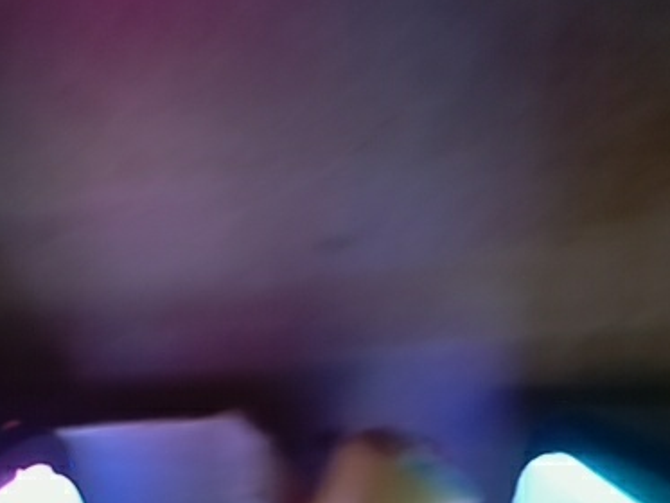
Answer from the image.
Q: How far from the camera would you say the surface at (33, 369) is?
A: 8.3 centimetres, roughly.
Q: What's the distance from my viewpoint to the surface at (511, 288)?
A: I'd say 9.4 centimetres.
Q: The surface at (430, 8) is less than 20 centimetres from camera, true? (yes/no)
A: yes
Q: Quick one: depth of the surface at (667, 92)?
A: It's 9.6 centimetres away.
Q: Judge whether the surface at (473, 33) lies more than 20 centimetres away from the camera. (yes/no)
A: no
